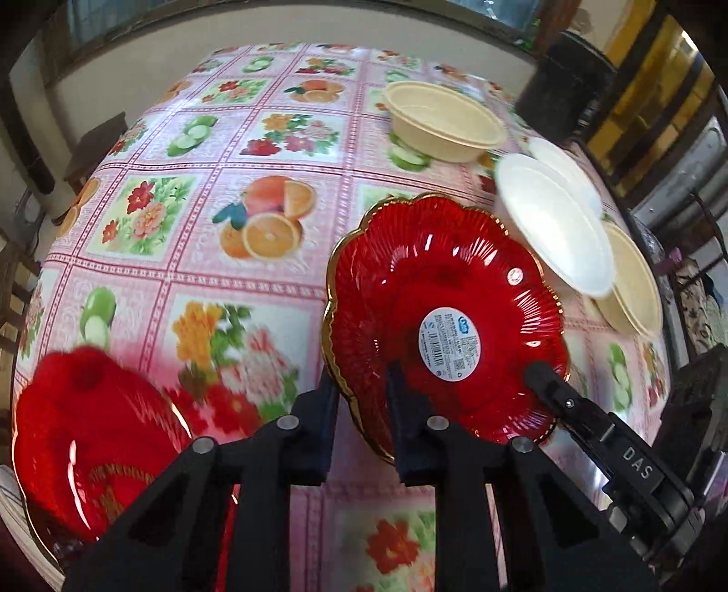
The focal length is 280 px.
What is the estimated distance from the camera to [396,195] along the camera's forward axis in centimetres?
22.8

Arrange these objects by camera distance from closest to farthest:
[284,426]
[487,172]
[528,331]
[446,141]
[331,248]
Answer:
[284,426] < [528,331] < [331,248] < [446,141] < [487,172]

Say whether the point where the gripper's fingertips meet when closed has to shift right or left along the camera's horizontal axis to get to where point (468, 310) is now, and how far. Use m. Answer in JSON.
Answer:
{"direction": "right", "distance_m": 0.069}

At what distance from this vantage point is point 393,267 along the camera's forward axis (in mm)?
156

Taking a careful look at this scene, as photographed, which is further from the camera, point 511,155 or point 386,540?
point 511,155

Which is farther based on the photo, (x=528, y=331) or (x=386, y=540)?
(x=528, y=331)

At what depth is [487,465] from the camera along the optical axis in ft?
0.21

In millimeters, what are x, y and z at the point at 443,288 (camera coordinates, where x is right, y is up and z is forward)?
(52, 8, 171)

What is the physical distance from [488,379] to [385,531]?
0.360ft

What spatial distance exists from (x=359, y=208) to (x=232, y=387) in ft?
0.53

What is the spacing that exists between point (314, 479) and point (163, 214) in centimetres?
22.9

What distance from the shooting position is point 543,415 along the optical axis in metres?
0.12

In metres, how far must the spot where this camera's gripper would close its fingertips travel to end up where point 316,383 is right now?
0.04

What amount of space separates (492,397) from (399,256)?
99 mm

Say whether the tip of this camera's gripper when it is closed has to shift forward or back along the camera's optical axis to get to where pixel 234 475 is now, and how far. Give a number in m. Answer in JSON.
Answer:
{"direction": "back", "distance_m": 0.068}

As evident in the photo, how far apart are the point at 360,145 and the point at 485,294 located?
192 millimetres

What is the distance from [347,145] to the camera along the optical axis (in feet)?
0.82

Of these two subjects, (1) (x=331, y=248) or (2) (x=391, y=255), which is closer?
(2) (x=391, y=255)

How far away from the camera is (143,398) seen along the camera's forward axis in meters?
0.13

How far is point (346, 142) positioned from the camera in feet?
0.83

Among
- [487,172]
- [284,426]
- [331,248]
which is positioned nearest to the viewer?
[284,426]

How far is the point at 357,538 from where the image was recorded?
11.6cm

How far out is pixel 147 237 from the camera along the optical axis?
174 millimetres

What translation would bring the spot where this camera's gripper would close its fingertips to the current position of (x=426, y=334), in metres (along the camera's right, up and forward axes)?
(0.037, 0.016, 0.021)

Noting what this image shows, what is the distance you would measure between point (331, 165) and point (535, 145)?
0.26m

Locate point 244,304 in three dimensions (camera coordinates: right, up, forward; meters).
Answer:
(-0.074, -0.003, 0.167)

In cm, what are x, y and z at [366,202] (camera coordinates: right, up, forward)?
(0.5, 7.9, 21.9)
